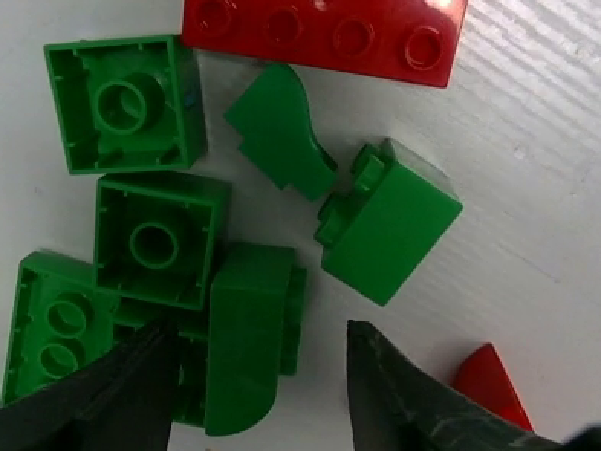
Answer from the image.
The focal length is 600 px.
Query: would the green lego @ [126, 92] be more than 6.2 cm across
Result: No.
Query: So how far is the green brick @ [159, 220] from the green lego @ [126, 92]? Reply in plain English.
Result: Approximately 3.4 cm.
Query: Give me the range from the camera to the green lego @ [126, 92]. Reply in plain English.
Result: Maybe 15.3 cm.
Query: Depth reading at the green brick @ [159, 220]? Reply in plain English.
Result: The depth is 15.7 cm.
